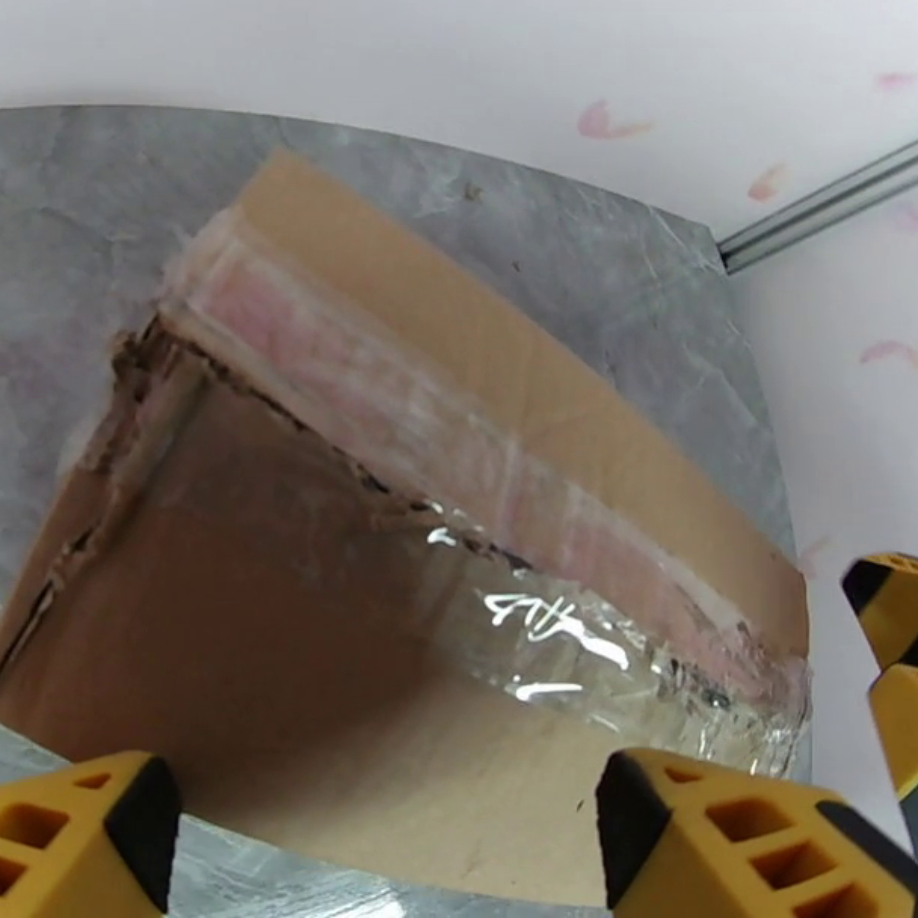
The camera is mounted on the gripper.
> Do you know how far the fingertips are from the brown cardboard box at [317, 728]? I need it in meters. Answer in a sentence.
The Euclidean distance from the gripper fingertips to the brown cardboard box at [317, 728] is 0.021 meters.
